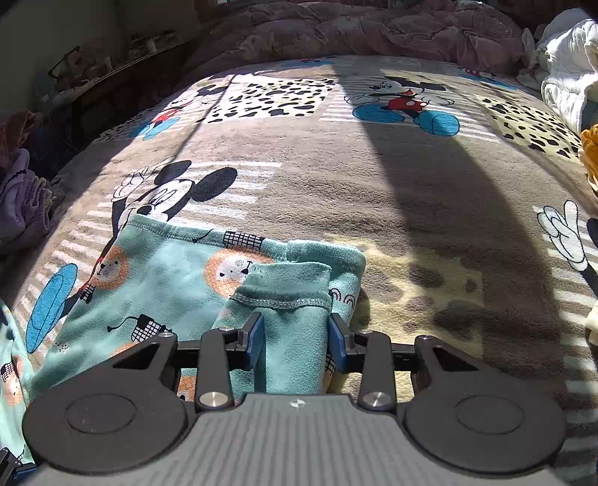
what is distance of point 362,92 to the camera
19.7 inches
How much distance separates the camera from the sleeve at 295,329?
6.1 inches
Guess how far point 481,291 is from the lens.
7.0 inches
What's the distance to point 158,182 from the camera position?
14.4 inches
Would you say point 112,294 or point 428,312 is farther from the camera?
Point 112,294
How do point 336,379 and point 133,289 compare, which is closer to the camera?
Point 336,379
